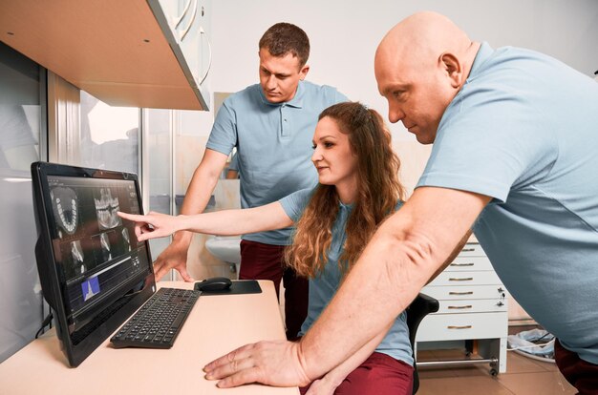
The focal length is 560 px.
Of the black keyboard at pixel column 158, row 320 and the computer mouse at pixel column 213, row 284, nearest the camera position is the black keyboard.
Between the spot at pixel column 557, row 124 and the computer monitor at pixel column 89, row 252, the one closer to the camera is the spot at pixel column 557, row 124.
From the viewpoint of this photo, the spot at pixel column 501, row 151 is 0.830 m away.
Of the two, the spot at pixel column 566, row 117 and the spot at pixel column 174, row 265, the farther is the spot at pixel column 174, row 265.
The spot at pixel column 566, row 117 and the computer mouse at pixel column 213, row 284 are 0.968 m apart.
